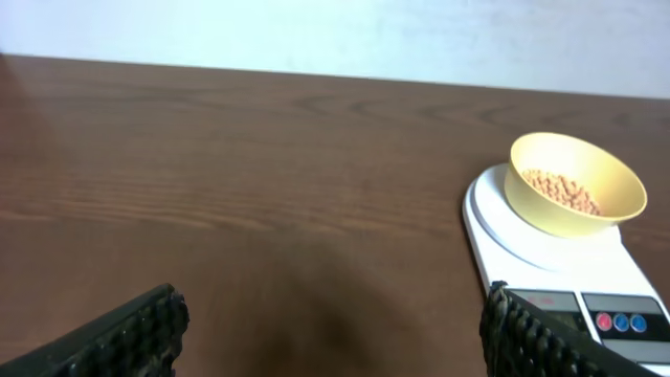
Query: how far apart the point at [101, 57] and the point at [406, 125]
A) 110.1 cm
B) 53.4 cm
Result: B
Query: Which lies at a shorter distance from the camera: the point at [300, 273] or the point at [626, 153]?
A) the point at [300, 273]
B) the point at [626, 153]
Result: A
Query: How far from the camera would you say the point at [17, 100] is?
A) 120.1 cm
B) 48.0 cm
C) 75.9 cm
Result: B
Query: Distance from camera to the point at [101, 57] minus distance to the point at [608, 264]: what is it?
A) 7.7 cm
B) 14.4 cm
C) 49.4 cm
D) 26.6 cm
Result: D
